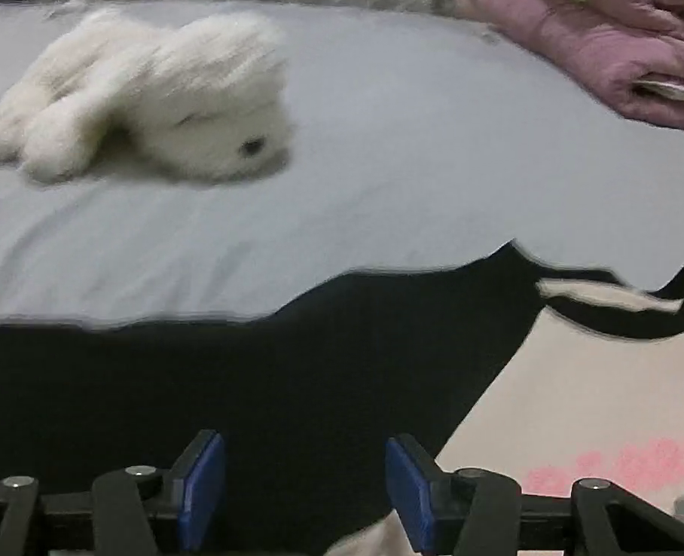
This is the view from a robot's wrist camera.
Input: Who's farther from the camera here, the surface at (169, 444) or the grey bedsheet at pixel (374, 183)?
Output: The grey bedsheet at pixel (374, 183).
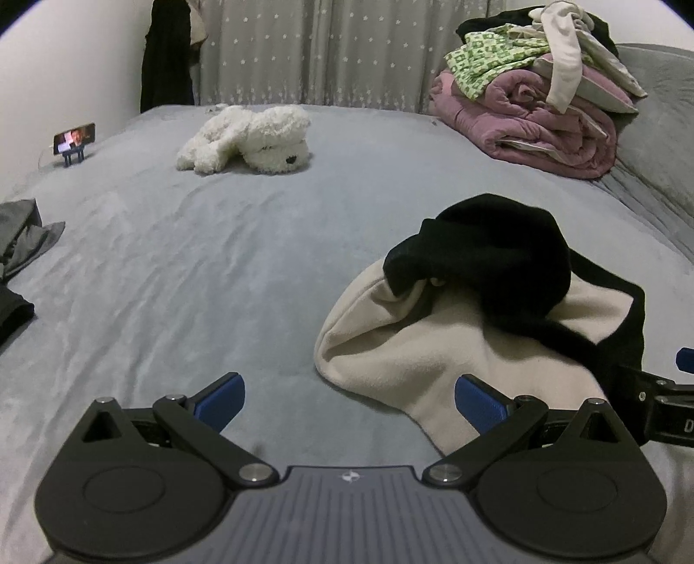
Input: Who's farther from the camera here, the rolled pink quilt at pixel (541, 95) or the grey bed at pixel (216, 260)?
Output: The rolled pink quilt.
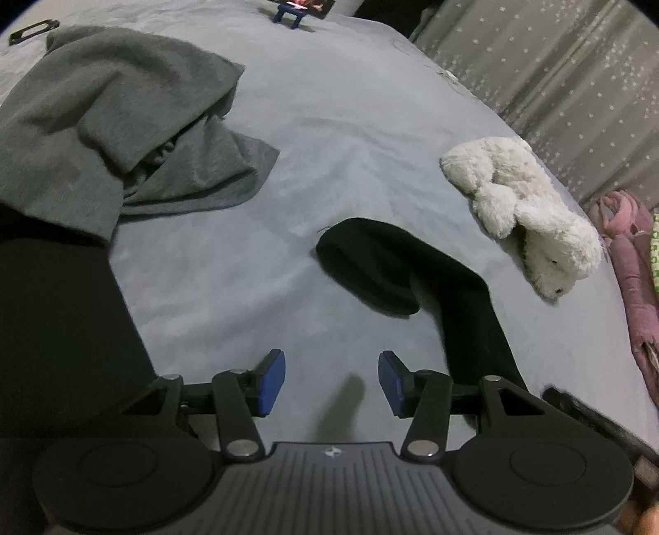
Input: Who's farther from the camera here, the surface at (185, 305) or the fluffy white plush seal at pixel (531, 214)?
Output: The fluffy white plush seal at pixel (531, 214).
